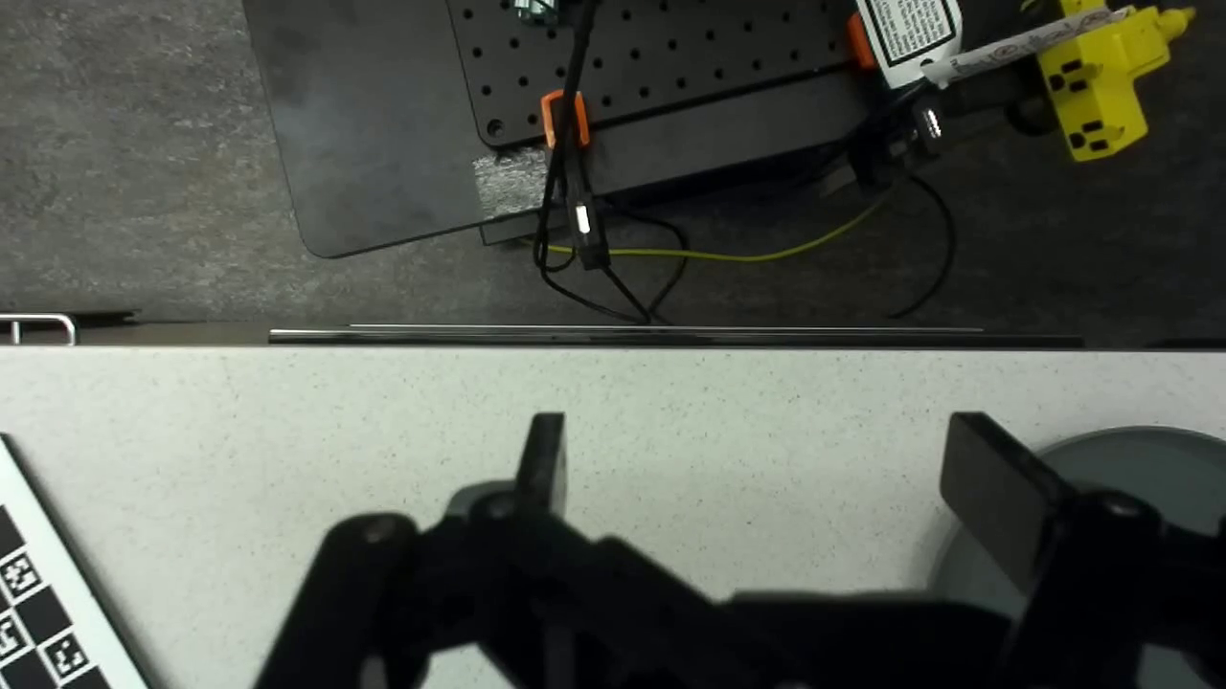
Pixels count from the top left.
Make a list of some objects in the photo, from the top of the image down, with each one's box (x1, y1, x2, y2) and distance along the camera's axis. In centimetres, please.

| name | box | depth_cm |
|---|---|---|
| black perforated metal plate | [448, 0, 851, 146] | 46.4 |
| gray round plate | [930, 427, 1226, 689] | 44.0 |
| checkerboard calibration board | [0, 442, 148, 689] | 46.1 |

